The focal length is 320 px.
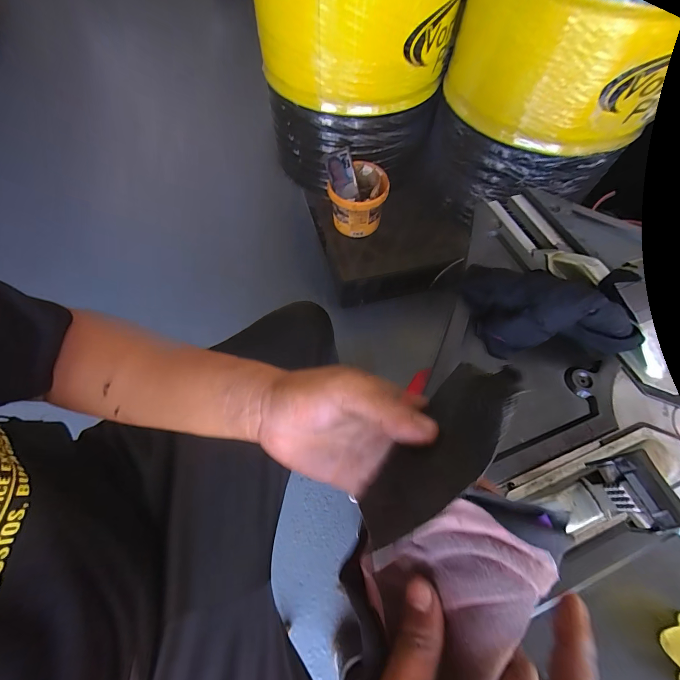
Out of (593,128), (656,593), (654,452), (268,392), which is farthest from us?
(593,128)

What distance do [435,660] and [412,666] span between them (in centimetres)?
1.3

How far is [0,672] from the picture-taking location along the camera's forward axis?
16.6 centimetres

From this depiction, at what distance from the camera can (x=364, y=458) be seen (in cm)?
23.7

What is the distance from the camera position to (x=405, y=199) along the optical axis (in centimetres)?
110.6

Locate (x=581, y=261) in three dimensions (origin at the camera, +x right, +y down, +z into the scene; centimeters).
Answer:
(29.8, -9.7, 39.9)

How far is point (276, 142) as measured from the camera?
1103mm

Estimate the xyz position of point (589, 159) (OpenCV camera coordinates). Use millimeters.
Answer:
(671, -486, 872)

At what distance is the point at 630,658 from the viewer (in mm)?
249

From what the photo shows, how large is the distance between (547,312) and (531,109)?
802 millimetres

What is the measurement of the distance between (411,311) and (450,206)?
0.379 metres

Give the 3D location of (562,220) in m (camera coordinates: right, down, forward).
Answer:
(0.314, -0.169, 0.456)

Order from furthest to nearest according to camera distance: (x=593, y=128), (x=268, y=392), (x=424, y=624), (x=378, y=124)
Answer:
(x=378, y=124) → (x=593, y=128) → (x=268, y=392) → (x=424, y=624)

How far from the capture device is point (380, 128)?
0.966m

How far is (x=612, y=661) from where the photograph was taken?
247mm

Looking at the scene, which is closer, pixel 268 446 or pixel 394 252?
pixel 268 446

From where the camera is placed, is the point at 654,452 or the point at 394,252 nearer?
the point at 654,452

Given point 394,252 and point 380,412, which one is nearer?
point 380,412

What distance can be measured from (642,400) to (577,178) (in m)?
0.855

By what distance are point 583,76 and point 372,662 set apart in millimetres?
1068

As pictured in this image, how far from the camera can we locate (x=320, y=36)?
0.758m

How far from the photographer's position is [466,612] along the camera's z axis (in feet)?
0.565

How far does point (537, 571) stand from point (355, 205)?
92.9cm
